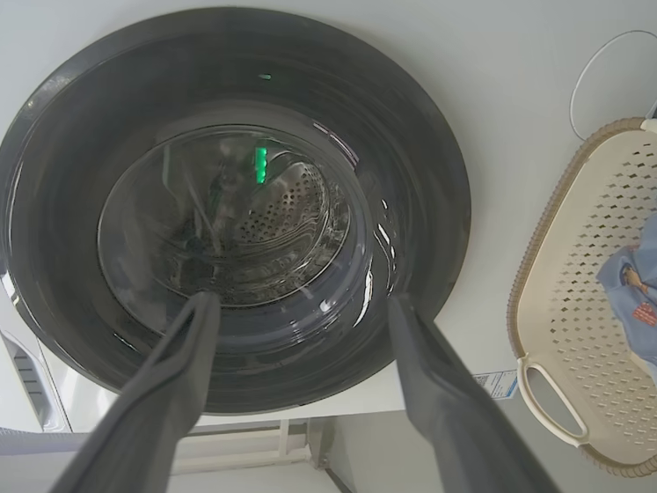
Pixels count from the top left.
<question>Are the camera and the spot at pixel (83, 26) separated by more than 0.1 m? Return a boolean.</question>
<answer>True</answer>
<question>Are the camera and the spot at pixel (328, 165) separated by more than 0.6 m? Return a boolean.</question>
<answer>False</answer>
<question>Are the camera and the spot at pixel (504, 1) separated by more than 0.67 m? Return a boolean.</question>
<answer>False</answer>
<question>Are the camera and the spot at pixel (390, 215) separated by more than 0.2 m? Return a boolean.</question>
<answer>True</answer>
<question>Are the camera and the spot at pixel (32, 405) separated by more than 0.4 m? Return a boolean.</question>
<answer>True</answer>
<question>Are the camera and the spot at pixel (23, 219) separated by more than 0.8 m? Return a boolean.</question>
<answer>False</answer>
